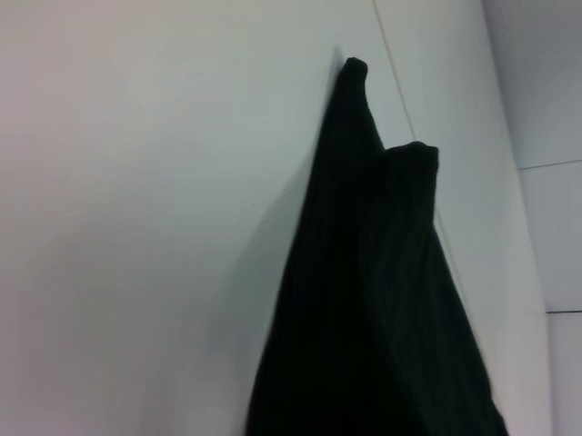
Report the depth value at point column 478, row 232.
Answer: 59.8 cm, roughly.
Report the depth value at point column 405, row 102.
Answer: 38.9 cm, roughly.
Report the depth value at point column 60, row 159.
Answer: 12.2 cm, roughly.
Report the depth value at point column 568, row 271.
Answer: 115.6 cm, roughly.
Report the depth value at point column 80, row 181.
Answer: 12.6 cm, roughly.
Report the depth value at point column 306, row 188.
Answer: 23.1 cm, roughly.
